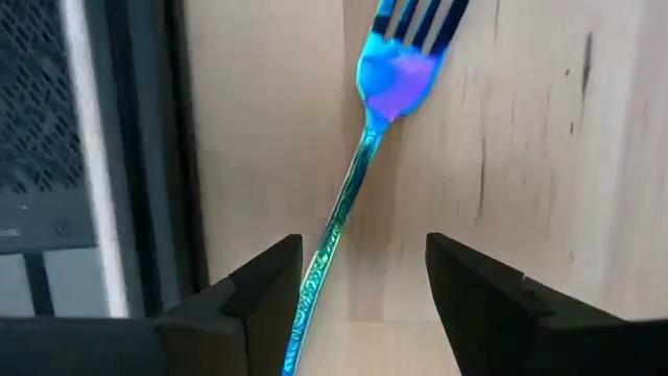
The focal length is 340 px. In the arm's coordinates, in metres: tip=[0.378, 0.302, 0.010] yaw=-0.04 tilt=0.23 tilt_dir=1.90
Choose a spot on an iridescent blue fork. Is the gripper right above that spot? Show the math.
Iridescent blue fork: at (355, 179)
Spot straight below the gripper: (368, 244)
Error right in the image ≈ -0.004 m
Error up in the image ≈ 0.023 m
Image right, in the arm's axes = (cos(yaw), sin(yaw)) = (cos(-0.04), sin(-0.04)) = (0.999, -0.040)
Image up, in the arm's axes = (-sin(yaw), cos(yaw)) = (0.040, 0.999)
Move = error right * image right + error up * image up = -0.004 * (0.999, -0.040) + 0.023 * (0.040, 0.999) = (-0.003, 0.023) m
Goal = tip + move = (0.378, 0.302) + (-0.003, 0.023) = (0.375, 0.325) m
Distance to move = sqrt((-0.003)^2 + 0.023^2) = 0.023 m
Lined up (within 0.02 m)? 0.023 >= 0.02, so no
